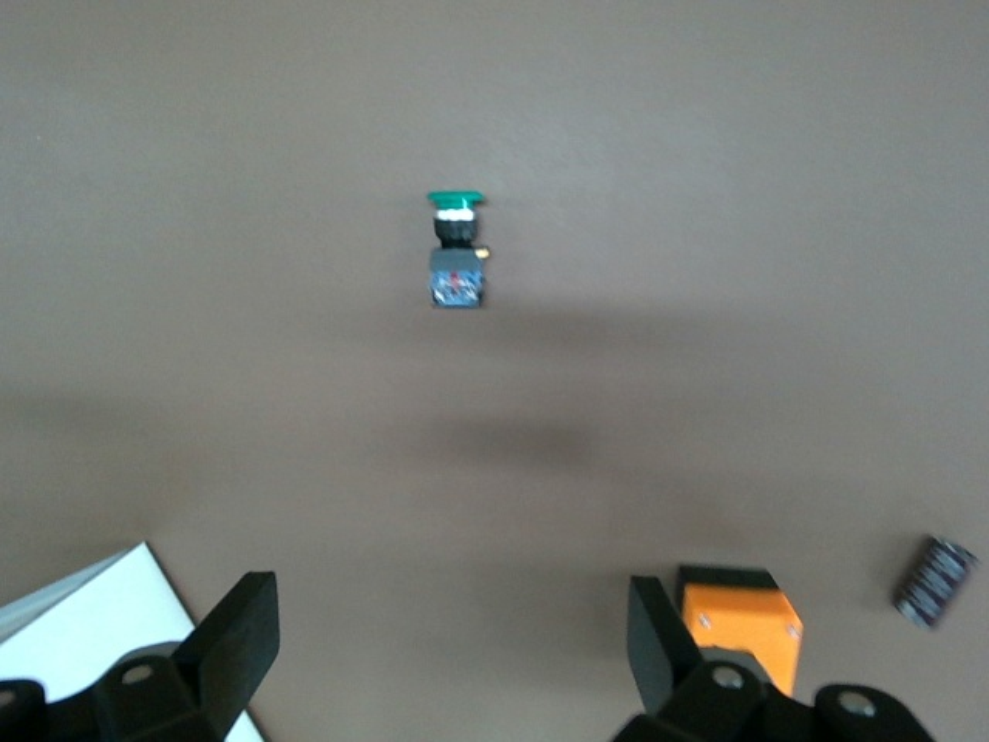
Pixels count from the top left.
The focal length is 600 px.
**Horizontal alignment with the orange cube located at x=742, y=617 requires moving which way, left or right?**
right

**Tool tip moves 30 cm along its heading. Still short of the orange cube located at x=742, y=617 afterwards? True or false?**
false

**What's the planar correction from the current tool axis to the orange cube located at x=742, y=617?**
18.1 cm right / 13.5 cm down

